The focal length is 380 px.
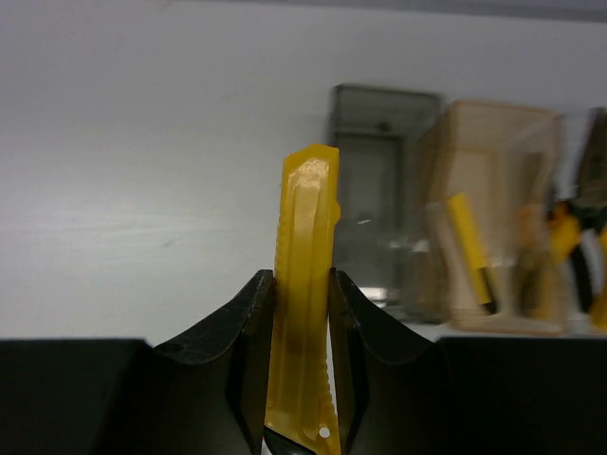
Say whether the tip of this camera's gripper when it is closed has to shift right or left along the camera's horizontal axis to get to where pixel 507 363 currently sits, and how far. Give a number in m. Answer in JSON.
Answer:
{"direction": "right", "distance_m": 0.018}

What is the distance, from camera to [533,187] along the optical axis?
310 millimetres

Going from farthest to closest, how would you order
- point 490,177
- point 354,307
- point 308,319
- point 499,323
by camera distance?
point 490,177, point 499,323, point 308,319, point 354,307

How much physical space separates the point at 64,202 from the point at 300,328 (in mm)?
244

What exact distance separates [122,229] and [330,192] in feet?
0.694

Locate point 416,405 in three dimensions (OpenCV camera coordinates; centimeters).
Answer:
(1.3, 2.0, 4.2)

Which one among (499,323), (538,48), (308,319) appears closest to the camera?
(308,319)

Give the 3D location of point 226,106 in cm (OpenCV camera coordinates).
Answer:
(-6.1, -9.8, 30.6)

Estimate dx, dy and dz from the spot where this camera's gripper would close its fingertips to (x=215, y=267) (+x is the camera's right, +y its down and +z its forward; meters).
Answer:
(-0.065, 0.011, 0.138)

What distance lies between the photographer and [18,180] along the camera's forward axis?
282 millimetres

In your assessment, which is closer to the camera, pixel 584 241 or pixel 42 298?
pixel 42 298

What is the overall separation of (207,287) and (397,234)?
156mm

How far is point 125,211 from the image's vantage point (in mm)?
286

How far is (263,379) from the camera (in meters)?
0.106

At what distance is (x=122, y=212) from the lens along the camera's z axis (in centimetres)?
28.6

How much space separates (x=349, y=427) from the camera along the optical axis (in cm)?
7.8

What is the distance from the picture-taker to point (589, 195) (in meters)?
0.283

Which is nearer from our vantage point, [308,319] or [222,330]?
[222,330]

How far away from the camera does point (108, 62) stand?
0.302 m

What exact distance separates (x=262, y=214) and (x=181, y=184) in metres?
0.068

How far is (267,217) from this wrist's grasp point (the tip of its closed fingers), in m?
0.152

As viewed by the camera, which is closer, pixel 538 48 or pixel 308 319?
pixel 308 319

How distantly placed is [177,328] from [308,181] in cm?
19.7

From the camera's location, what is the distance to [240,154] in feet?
0.989

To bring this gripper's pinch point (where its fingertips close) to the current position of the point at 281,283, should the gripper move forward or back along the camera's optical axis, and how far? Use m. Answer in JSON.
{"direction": "back", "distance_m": 0.019}

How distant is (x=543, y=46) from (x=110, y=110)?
38.9 centimetres

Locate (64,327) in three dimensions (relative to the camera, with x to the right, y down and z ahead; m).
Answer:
(-0.173, 0.074, 0.270)
